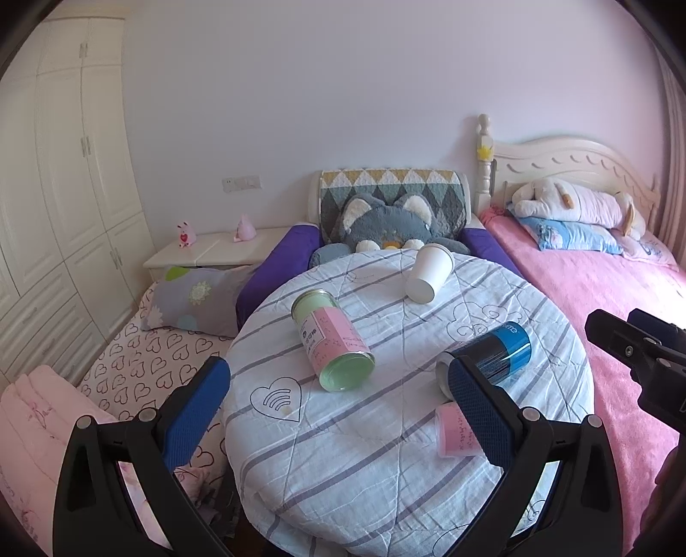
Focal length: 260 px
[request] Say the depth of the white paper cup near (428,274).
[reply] 15.6 inches
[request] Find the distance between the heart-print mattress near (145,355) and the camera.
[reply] 35.8 inches
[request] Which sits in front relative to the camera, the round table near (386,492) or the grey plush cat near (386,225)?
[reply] the round table
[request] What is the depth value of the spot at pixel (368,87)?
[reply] 39.4 inches
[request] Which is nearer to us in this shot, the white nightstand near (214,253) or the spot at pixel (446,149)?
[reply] the spot at pixel (446,149)
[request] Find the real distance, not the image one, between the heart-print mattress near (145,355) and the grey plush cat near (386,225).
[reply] 46.3 inches
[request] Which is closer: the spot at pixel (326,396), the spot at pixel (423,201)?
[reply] the spot at pixel (326,396)
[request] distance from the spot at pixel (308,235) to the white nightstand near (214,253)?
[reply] 23.0 inches
